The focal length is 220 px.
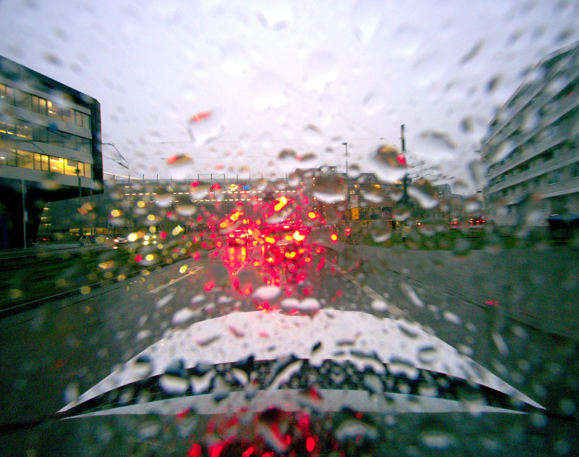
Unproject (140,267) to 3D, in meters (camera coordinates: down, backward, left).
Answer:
(1.60, -8.64, 6.11)

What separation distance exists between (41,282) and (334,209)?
15588mm

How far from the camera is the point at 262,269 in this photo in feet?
34.2

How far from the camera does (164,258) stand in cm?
1131

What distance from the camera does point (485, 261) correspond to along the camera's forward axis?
7507 millimetres

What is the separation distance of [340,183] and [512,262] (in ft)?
37.9

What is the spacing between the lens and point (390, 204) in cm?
1611

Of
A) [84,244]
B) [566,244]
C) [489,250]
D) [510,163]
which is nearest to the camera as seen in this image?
[489,250]

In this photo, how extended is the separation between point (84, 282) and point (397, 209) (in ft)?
56.2

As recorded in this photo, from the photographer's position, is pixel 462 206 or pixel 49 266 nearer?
pixel 49 266

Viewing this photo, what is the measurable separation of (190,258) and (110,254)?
8.02m

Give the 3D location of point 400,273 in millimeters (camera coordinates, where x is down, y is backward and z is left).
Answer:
(1449, -6930, -3418)

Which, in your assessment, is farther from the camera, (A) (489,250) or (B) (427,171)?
(B) (427,171)

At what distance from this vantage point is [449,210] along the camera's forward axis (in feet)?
113

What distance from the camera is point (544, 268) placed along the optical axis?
594 cm

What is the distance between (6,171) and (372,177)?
40684 mm

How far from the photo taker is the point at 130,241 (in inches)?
1111

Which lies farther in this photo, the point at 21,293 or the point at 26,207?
the point at 26,207

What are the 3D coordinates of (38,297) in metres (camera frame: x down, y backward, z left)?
(1.56, -4.85, 5.70)

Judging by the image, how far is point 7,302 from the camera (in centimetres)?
463

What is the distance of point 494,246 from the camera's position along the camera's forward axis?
1129cm

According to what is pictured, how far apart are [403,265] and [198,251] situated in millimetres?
12832

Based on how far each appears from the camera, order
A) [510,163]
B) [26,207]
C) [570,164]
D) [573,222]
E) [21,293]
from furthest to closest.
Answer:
[510,163] → [570,164] → [26,207] → [573,222] → [21,293]
